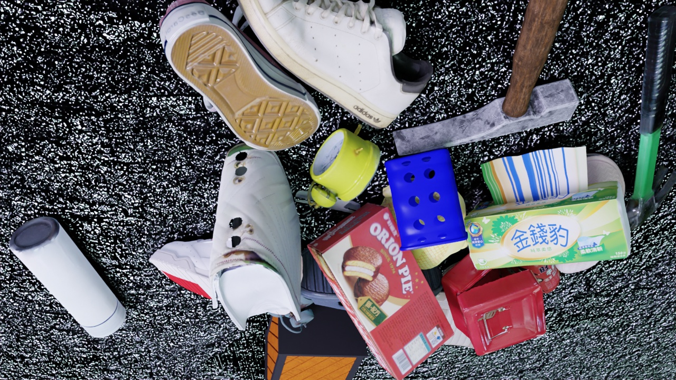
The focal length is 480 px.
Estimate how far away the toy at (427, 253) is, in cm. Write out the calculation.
Endpoints: (381, 205), (465, 205)
Real span ≈ 12.4 cm
Apparent span = 465 - 381 = 84 px
Depth = focal length · real span / apparent span = 480 · 12.4 / 84 = 70.9 cm
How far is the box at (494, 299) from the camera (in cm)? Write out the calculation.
Endpoints: (468, 255), (500, 349)
Real span ≈ 16.3 cm
Apparent span = √((500 - 468)² + (349 - 255)²) = 99 px
Depth = focal length · real span / apparent span = 480 · 16.3 / 99 = 79.0 cm
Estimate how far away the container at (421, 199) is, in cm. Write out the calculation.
Endpoints: (417, 153), (434, 246)
Real span ≈ 12.1 cm
Apparent span = √((434 - 417)² + (246 - 153)²) = 95 px
Depth = focal length · real span / apparent span = 480 · 12.1 / 95 = 61.1 cm
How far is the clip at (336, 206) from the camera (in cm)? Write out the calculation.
Endpoints: (295, 195), (358, 208)
Real span ≈ 9.2 cm
Apparent span = √((358 - 295)² + (208 - 195)²) = 64 px
Depth = focal length · real span / apparent span = 480 · 9.2 / 64 = 69.0 cm
